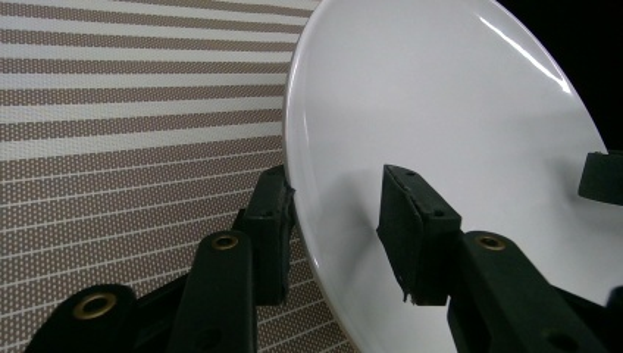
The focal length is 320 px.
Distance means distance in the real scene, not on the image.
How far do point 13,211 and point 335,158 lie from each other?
0.530ft

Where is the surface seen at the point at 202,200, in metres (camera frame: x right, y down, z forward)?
(-0.065, 0.014, 0.189)

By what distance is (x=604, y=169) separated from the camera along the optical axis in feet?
0.505

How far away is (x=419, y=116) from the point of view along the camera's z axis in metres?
0.150

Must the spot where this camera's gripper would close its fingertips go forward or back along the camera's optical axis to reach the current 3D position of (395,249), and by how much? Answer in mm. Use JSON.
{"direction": "back", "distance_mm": 26}

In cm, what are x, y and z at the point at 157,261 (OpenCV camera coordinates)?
(-8.1, 4.4, 16.7)

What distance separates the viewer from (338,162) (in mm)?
105

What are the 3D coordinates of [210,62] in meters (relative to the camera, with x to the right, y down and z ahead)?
(-0.074, -0.084, 0.235)

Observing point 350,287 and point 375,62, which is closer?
point 350,287

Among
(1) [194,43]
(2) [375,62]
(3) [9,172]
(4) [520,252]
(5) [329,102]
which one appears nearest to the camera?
(4) [520,252]

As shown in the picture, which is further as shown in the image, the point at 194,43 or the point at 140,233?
the point at 194,43

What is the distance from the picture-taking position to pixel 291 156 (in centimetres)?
9.4

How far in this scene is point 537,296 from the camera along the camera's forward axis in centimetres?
5.5

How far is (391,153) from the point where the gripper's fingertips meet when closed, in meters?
0.033

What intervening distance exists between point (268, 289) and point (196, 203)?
0.125 m

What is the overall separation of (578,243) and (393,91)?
0.131m

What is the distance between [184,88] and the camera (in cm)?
21.7

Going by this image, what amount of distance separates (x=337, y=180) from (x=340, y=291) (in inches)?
1.33

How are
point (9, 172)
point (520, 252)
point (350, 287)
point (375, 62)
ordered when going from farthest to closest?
point (9, 172), point (375, 62), point (350, 287), point (520, 252)

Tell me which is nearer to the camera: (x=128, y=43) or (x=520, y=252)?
(x=520, y=252)

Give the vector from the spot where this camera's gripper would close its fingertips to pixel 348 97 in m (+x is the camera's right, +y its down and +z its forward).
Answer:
(0.004, -0.037, 0.006)

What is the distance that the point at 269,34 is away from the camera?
27.0 centimetres

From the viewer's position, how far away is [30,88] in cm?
18.0

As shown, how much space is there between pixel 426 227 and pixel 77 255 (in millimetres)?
166

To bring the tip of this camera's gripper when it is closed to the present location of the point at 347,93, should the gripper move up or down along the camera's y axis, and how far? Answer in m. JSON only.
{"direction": "up", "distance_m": 0.039}

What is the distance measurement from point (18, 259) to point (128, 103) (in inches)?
3.96

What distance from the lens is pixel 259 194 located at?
0.273 feet
